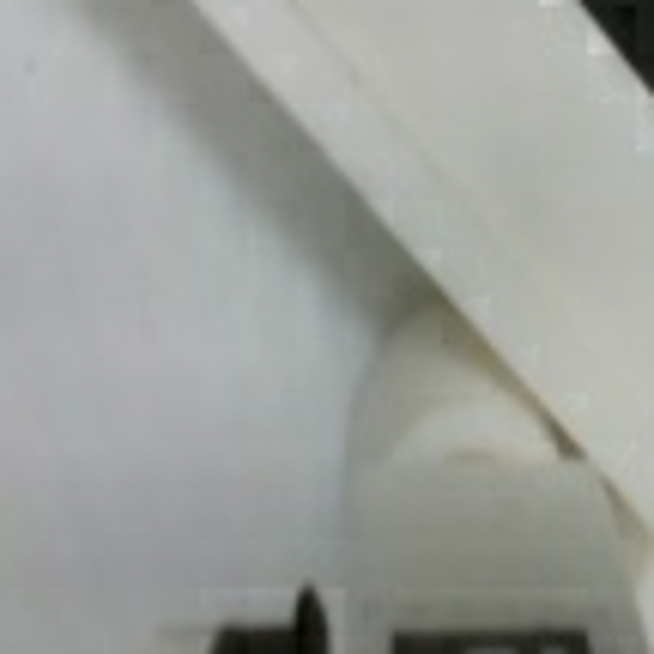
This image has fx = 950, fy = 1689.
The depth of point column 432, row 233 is 4.8 in.
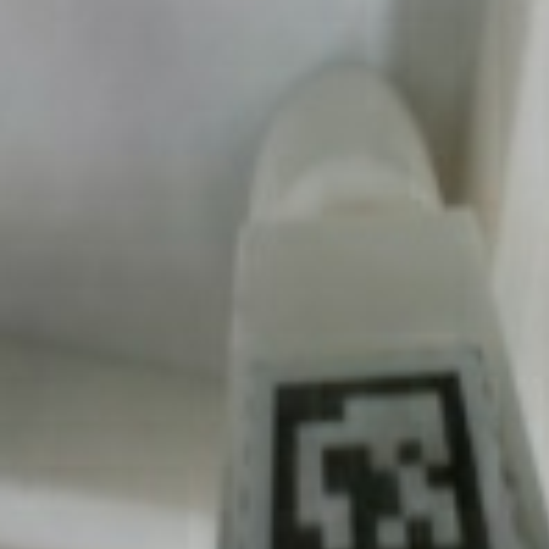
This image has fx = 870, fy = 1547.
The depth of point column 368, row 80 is 5.6 in.
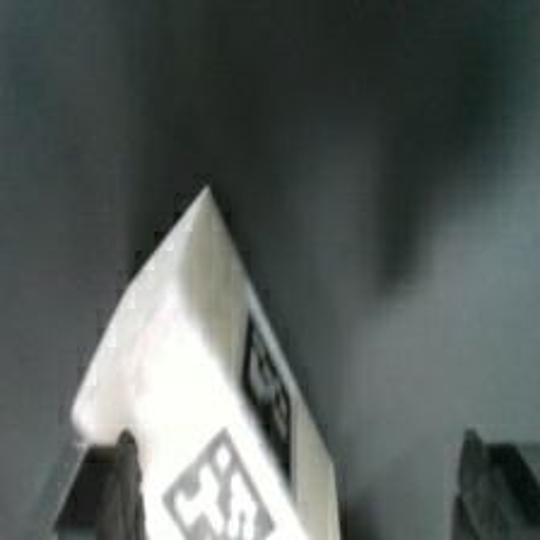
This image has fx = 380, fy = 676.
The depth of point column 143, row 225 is 4.1 in.
